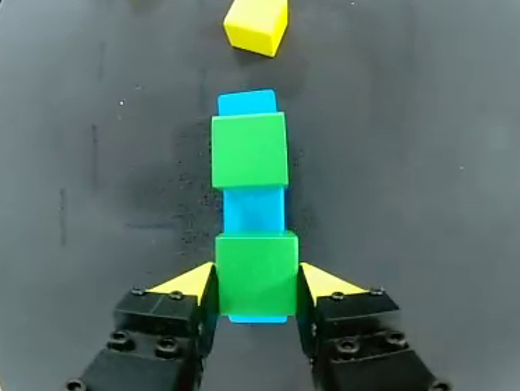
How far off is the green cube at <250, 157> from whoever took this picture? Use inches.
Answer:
Roughly 4.6 inches.
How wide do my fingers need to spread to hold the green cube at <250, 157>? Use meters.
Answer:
Roughly 0.030 meters.
